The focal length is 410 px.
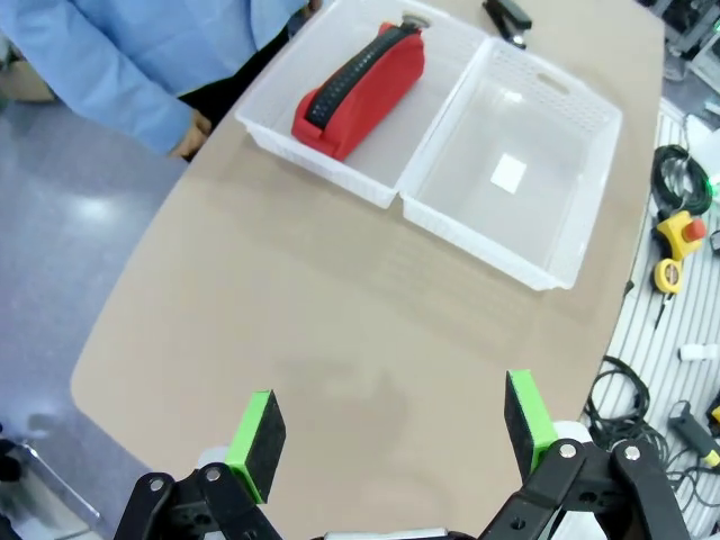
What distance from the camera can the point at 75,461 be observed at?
1.226m

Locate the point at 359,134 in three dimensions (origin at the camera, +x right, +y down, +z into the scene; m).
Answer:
(-0.004, -0.177, 0.489)

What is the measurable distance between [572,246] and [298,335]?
0.335 m

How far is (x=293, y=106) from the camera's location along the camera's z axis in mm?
517

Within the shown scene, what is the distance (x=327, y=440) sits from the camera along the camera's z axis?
1.426 feet

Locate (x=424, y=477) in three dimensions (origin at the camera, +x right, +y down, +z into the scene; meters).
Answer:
(0.071, 0.230, 0.427)

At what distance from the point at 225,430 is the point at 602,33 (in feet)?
2.972

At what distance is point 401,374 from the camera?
453 mm

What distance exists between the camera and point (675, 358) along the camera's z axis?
594 mm

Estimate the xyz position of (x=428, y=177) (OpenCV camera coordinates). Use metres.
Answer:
(0.082, -0.125, 0.501)

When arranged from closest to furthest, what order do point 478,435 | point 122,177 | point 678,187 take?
1. point 478,435
2. point 678,187
3. point 122,177

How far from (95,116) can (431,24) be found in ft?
1.618

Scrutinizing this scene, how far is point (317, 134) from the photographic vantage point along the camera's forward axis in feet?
1.421

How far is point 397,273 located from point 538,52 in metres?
0.453

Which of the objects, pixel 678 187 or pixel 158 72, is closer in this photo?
pixel 158 72

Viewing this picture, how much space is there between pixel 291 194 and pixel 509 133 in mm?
308

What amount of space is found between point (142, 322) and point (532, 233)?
50.5 centimetres

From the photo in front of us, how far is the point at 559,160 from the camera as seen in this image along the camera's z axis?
1.695 feet

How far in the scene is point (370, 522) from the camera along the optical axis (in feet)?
1.356

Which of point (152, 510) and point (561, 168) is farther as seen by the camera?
point (561, 168)

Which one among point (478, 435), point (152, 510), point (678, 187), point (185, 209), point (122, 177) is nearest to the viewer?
point (152, 510)

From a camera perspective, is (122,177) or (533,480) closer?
(533,480)

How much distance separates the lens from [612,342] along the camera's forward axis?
1.973 feet
